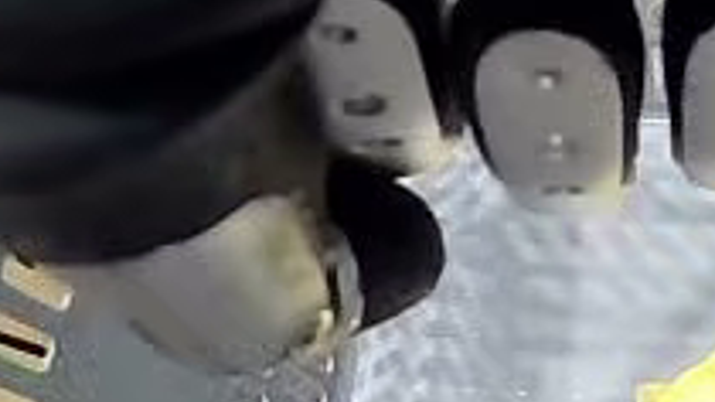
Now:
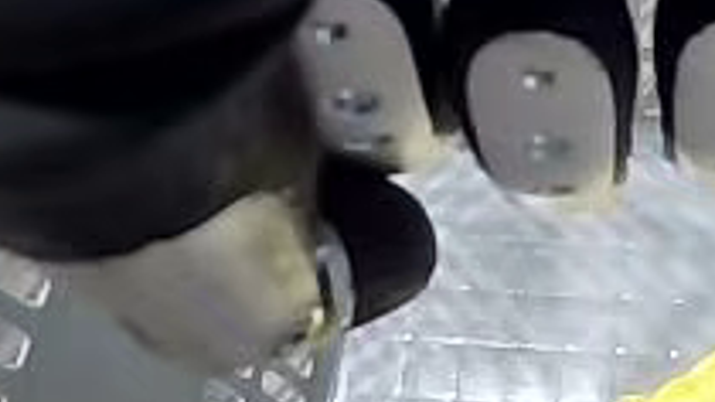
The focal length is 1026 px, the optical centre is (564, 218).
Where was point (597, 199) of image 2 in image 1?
on the gripper
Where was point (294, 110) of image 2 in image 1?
on the gripper
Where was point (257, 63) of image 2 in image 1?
on the gripper
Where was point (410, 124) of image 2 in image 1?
on the gripper
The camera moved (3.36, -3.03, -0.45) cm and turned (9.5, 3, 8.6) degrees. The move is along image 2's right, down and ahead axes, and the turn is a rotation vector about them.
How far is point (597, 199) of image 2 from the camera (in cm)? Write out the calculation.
In image 1: it moves with the camera, so can't triangulate
Depth by eye ≈ 10.3 cm
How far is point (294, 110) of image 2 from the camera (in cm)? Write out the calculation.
In image 1: it moves with the camera, so can't triangulate
Depth by eye ≈ 8.0 cm
